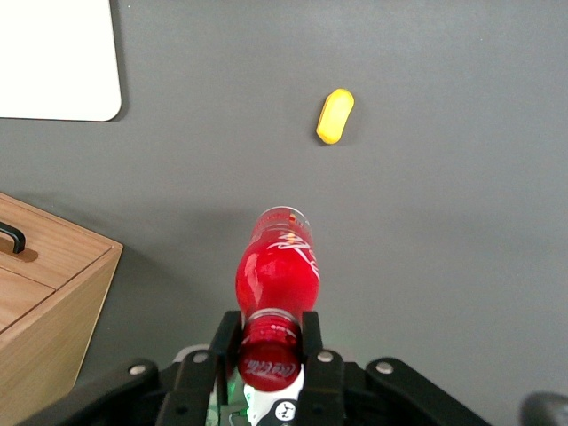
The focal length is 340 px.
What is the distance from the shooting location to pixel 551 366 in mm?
705

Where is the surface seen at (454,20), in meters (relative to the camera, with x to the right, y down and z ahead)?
(0.246, -0.284, 0.499)

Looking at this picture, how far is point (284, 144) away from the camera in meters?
0.558

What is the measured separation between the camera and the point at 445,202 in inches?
23.22

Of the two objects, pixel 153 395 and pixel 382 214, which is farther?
pixel 382 214

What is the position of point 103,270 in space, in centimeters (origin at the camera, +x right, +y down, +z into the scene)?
(-30.3, 9.3, 55.7)

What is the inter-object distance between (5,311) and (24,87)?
1.145 feet

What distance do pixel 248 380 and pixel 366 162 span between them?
481 millimetres

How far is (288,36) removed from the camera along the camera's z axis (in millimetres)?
507

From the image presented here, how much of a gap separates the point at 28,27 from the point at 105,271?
38.5 centimetres

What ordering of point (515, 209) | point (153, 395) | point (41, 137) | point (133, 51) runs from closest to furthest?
point (153, 395) < point (133, 51) < point (41, 137) < point (515, 209)

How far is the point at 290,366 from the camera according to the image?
13.5 cm

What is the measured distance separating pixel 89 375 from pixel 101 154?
47.5 cm

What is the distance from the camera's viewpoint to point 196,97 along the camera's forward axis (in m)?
0.535

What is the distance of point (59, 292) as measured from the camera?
454 mm

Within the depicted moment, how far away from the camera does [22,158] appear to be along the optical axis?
22.31 inches

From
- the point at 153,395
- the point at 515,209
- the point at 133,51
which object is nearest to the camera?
the point at 153,395

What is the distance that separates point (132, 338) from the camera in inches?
26.84

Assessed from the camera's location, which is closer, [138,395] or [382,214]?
[138,395]

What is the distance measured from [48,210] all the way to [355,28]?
0.594 meters

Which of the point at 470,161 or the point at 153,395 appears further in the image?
the point at 470,161

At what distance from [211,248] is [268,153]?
203mm

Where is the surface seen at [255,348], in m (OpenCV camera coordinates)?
(-0.013, 0.053, 0.134)
